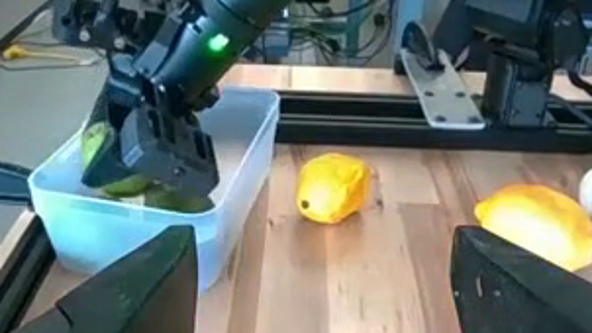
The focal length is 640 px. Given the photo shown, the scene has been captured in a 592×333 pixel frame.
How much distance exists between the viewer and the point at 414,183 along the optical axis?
0.53 meters

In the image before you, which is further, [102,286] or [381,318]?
[381,318]

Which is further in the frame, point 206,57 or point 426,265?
point 426,265

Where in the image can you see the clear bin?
(240, 169)

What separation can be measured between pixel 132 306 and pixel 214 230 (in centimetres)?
31.9

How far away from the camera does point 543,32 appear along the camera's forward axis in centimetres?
51.5

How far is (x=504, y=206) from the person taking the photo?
17.09 inches

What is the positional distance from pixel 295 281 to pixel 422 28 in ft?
1.28

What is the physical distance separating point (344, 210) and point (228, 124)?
144 millimetres

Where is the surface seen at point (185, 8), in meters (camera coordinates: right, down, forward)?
(-0.062, -0.087, 0.348)

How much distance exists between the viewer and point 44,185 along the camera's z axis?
1.342 feet

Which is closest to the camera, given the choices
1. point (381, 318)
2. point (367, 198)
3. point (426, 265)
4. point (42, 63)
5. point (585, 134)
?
point (381, 318)

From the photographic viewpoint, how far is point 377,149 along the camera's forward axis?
57.1 cm

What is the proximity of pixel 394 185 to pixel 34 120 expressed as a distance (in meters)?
2.22

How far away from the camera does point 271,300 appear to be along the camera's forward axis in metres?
0.40

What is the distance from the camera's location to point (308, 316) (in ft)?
1.29

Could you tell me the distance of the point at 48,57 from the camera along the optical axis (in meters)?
2.96

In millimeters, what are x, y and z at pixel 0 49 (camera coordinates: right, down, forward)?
(-1444, -571, 3035)
